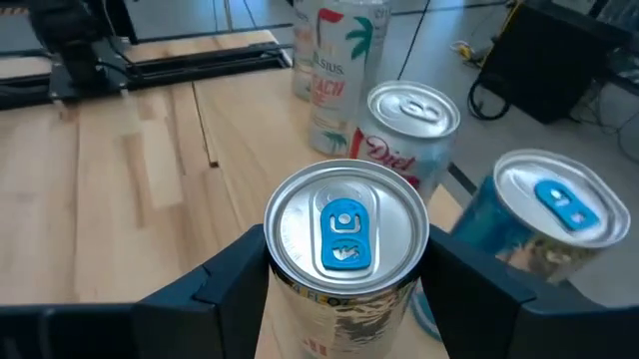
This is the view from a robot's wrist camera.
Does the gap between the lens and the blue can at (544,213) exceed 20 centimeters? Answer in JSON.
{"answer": false}
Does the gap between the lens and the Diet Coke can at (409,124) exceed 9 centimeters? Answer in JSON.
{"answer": true}
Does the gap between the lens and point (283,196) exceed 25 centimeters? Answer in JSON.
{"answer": false}
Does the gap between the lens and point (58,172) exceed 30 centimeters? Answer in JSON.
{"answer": true}
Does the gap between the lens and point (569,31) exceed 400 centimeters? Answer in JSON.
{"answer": false}
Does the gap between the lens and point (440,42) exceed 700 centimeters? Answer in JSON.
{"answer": false}
